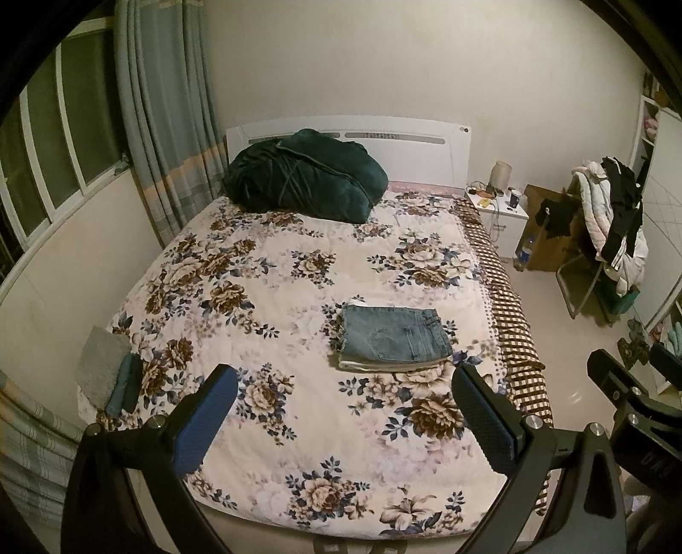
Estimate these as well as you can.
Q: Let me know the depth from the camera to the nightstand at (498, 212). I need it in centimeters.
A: 156.1 centimeters.
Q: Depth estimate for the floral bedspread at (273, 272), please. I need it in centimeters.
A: 108.5 centimeters.
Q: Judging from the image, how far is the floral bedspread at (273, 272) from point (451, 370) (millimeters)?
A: 793 millimeters.
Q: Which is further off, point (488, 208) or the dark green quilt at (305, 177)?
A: Point (488, 208).
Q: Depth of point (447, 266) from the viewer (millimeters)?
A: 1088 millimeters.
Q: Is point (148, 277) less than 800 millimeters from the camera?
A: No.
